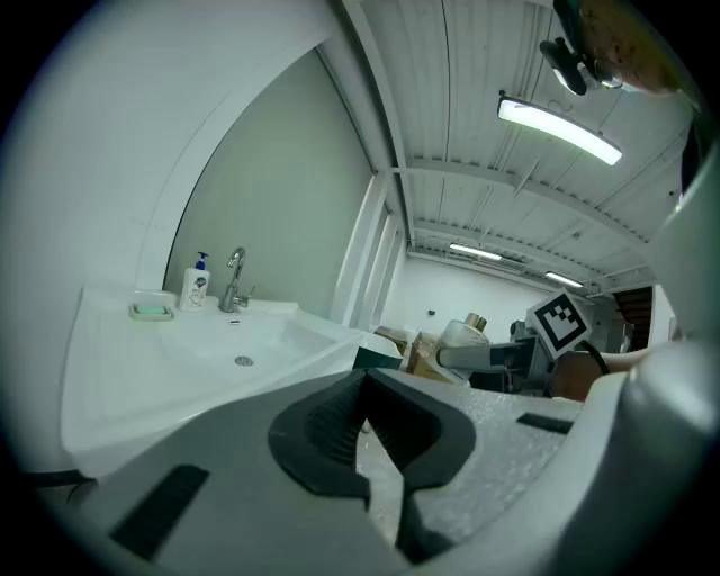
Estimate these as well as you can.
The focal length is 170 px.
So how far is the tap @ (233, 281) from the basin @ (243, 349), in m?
0.28 m

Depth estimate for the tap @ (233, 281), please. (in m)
0.59 m

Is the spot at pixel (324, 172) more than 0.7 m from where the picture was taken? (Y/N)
Y

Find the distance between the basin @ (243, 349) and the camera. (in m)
0.60 m

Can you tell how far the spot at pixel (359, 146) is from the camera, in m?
1.55 m

